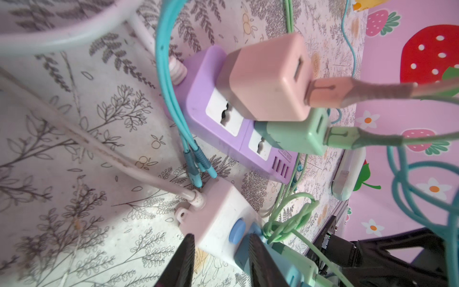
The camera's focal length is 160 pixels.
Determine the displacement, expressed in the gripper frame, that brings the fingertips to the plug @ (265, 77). 2.1 cm right / 8.3 cm up / 2.0 cm forward
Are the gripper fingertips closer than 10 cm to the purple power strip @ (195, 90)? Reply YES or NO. YES
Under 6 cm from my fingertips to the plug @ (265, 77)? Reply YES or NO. NO
